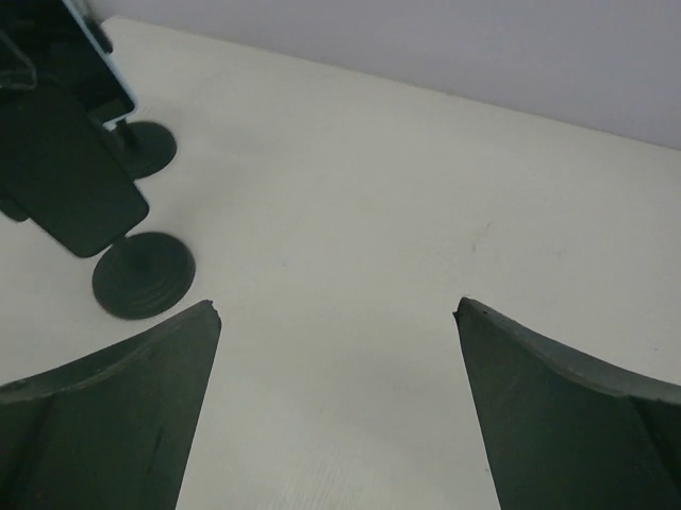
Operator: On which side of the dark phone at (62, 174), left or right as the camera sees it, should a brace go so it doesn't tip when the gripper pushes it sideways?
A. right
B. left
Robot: B
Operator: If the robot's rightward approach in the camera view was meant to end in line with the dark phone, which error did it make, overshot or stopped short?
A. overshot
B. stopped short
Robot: A
